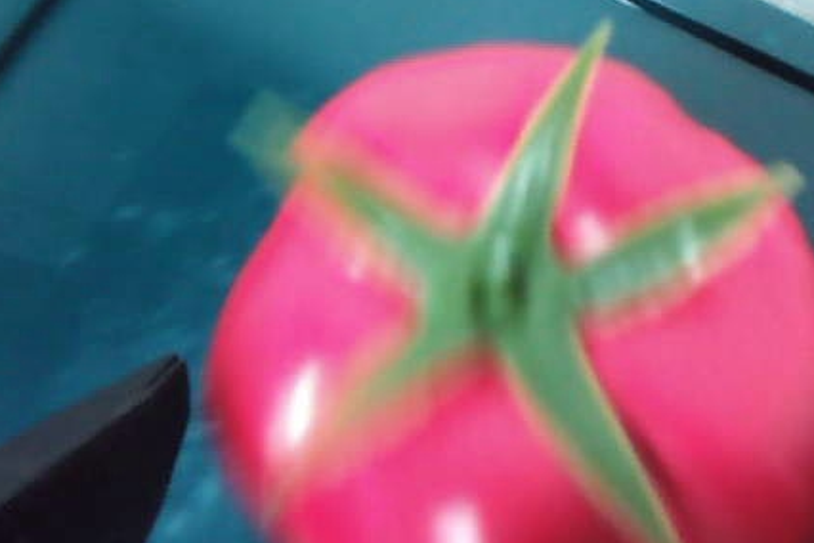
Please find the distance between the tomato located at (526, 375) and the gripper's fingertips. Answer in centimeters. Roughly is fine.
around 4 cm
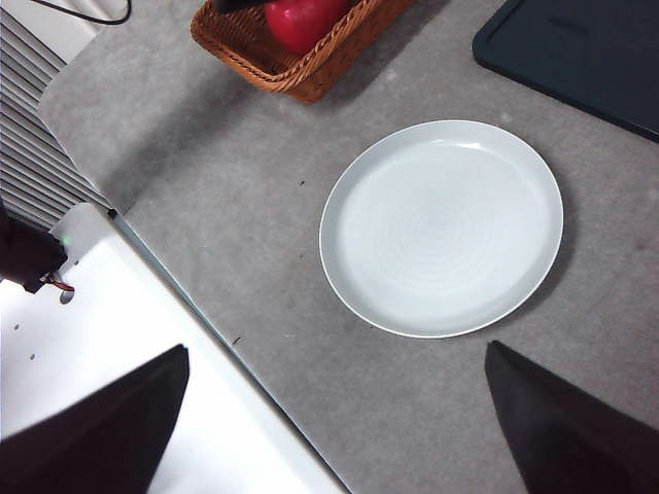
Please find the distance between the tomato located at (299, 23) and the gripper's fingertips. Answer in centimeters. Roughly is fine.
around 41 cm
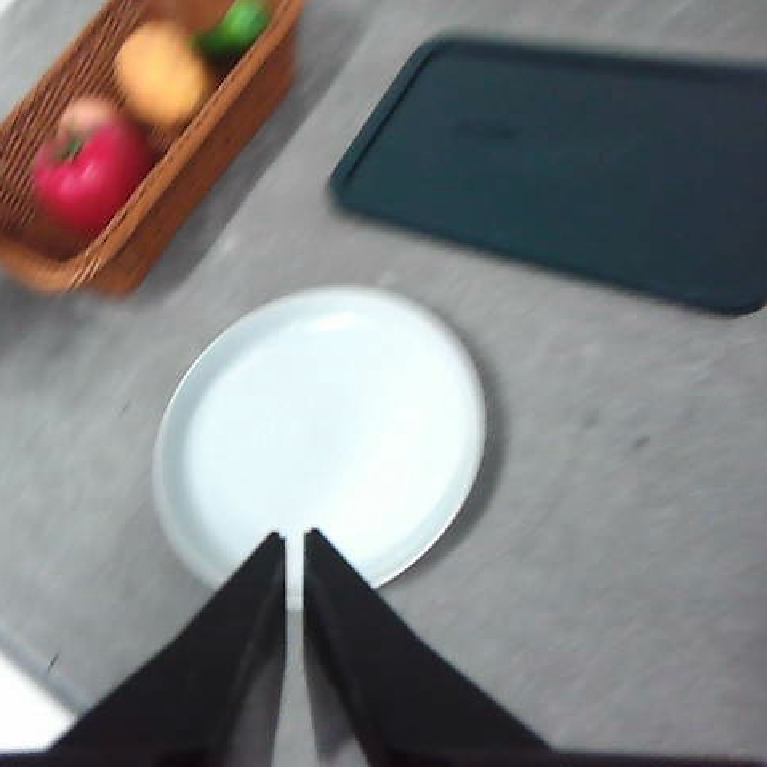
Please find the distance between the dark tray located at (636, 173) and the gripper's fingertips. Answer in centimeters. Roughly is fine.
around 37 cm
